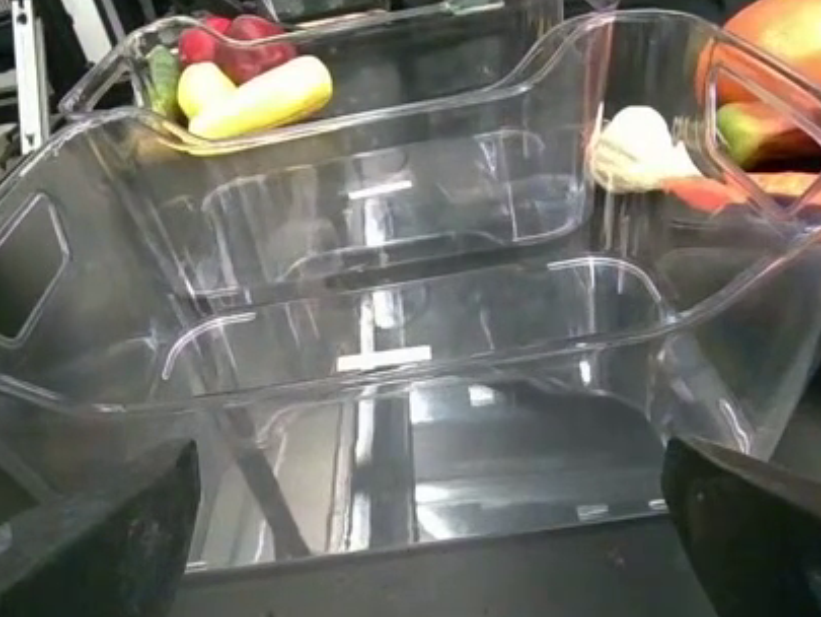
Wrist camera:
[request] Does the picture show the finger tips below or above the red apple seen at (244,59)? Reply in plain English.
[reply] In the picture, the finger tips are below the red apple seen at (244,59).
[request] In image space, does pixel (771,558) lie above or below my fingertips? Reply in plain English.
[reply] Pixel (771,558) appears below the fingertips in the picture.
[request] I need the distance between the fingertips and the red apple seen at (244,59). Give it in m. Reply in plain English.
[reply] My estimate: 0.39 m.
